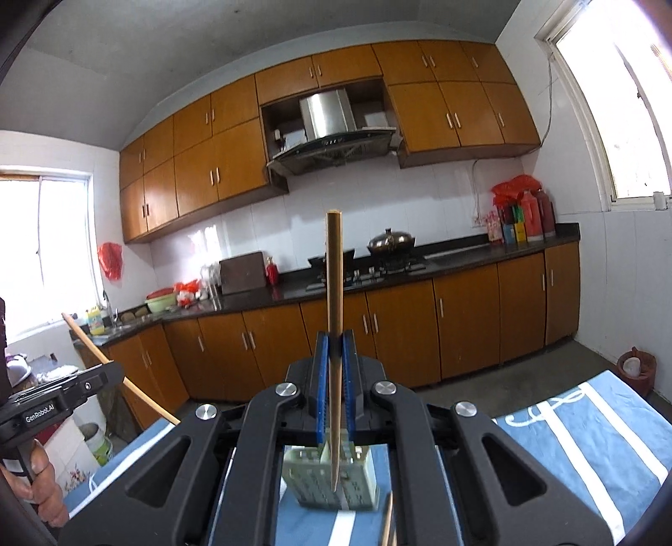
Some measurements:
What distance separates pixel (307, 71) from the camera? 1.45 meters
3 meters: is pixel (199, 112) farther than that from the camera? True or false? False
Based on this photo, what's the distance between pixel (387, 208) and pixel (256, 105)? 1.25 meters
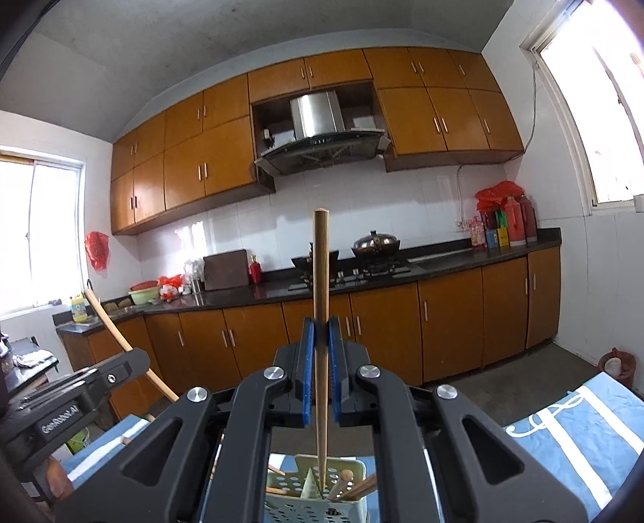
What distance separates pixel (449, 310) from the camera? 1.26 meters
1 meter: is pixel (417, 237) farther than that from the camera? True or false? True
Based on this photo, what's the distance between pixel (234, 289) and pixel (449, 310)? 1.52 meters
